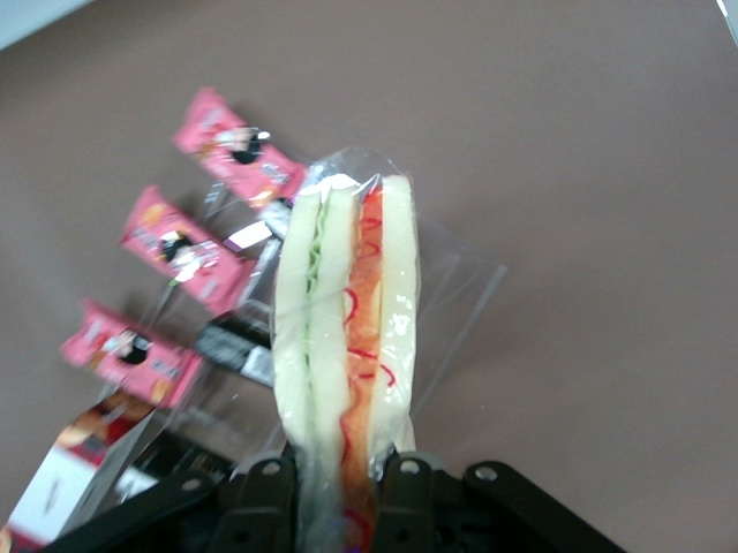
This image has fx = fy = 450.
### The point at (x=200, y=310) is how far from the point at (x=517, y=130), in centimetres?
Around 36.5 centimetres.

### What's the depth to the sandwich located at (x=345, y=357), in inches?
Around 5.3 inches.

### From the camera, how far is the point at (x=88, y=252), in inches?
Around 17.7 inches.

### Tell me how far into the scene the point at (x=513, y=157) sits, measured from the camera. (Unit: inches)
Around 17.2 inches.

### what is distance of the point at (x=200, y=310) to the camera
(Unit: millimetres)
Around 452 millimetres.

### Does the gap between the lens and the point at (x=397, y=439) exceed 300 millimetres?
No.

